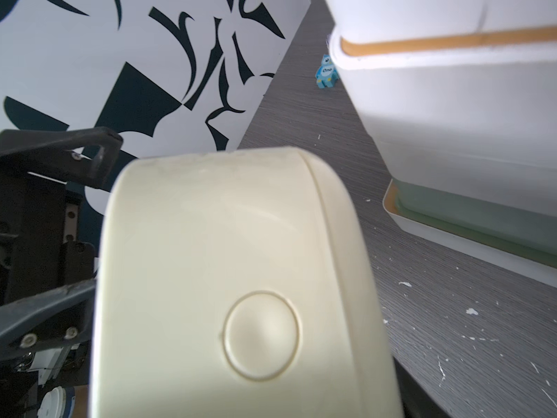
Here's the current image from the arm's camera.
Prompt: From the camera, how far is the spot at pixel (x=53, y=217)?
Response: Close to 18.3 centimeters.

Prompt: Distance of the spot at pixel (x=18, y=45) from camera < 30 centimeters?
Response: Nope.

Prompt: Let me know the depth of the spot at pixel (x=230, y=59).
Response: Roughly 60.6 centimeters from the viewpoint.

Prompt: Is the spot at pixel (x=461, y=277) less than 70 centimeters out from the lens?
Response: Yep.

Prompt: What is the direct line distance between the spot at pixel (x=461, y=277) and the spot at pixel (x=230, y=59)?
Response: ~64.7 centimeters

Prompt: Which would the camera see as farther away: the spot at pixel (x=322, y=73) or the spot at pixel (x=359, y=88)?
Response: The spot at pixel (x=322, y=73) is deeper.

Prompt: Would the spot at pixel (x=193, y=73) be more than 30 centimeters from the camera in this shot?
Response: Yep.

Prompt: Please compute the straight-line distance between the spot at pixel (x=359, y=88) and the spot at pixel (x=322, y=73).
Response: I'd say 47.8 centimeters.

